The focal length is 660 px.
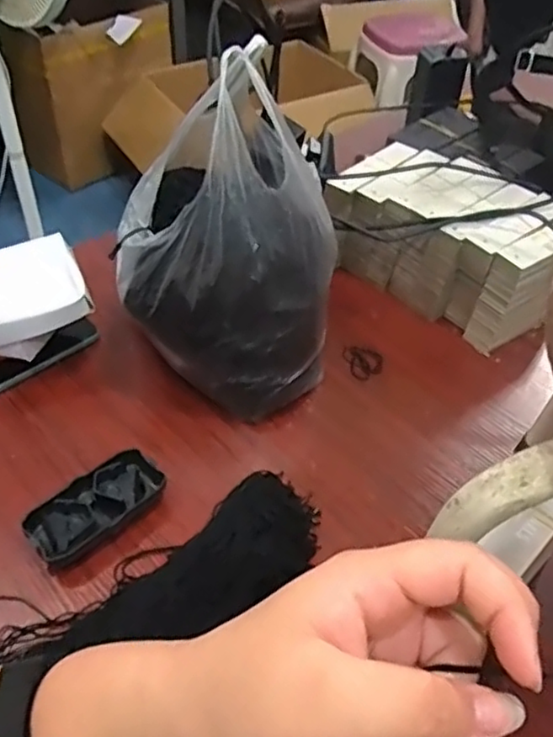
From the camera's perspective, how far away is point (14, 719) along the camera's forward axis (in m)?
0.247

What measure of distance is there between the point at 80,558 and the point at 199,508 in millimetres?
104

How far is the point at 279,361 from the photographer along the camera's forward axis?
56.7 cm

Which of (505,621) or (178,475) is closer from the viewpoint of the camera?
(505,621)

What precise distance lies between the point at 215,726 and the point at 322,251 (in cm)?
40.8

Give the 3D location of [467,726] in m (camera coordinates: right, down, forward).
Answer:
(0.057, 0.107, 0.197)

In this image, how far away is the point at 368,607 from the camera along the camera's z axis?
8.44 inches

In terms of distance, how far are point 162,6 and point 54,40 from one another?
365 millimetres

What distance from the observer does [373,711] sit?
0.623 feet

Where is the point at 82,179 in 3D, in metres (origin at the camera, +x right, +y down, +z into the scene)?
(-0.659, -0.642, 2.248)

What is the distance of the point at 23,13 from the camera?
1.465 meters

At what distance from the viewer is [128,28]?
1.957 meters

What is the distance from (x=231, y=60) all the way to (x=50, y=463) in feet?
1.156

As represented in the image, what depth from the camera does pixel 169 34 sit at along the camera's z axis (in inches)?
85.02

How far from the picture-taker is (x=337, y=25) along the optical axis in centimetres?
242.0

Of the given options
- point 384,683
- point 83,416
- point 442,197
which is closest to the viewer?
point 384,683

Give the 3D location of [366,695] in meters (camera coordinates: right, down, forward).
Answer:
(0.026, 0.096, 0.192)

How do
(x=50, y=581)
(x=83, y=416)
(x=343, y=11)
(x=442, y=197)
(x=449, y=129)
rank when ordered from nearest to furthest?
1. (x=50, y=581)
2. (x=83, y=416)
3. (x=442, y=197)
4. (x=449, y=129)
5. (x=343, y=11)

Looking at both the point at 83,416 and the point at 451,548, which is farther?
the point at 83,416

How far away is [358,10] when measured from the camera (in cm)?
242.3

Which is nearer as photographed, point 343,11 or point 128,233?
point 128,233

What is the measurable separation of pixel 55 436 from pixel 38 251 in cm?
16.9

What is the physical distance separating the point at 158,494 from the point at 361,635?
32.9 cm
